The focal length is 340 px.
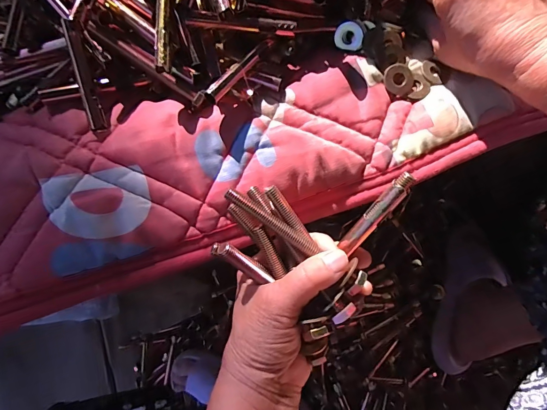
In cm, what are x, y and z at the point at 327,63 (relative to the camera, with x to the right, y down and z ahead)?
(4.5, -11.8, 28.2)

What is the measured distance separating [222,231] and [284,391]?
12.0 cm

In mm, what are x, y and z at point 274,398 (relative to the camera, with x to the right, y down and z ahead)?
(1, 123, 214)

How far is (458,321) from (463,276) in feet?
0.23

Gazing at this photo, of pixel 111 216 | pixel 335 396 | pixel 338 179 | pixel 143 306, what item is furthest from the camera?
pixel 143 306

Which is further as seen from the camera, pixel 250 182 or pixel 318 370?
pixel 318 370

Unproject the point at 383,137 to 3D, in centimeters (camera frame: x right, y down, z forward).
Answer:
(9.0, -5.5, 27.5)

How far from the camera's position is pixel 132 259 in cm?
24.4

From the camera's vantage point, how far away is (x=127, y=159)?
25.2 cm

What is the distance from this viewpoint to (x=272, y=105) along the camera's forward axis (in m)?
0.27

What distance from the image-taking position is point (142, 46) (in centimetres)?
26.5

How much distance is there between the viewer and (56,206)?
0.24 metres

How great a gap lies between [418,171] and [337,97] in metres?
0.09

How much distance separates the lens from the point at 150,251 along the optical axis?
0.25 metres

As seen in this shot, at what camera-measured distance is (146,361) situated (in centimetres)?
62.7

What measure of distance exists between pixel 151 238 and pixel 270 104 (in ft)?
0.45

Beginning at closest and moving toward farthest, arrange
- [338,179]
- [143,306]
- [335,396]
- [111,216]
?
[111,216]
[338,179]
[335,396]
[143,306]

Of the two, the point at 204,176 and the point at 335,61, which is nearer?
the point at 204,176

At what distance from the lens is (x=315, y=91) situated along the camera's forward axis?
0.27 m

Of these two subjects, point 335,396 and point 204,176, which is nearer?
point 204,176

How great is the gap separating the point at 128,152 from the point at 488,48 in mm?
270

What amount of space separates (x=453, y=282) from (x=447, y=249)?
0.07 m

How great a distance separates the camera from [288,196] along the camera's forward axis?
266mm
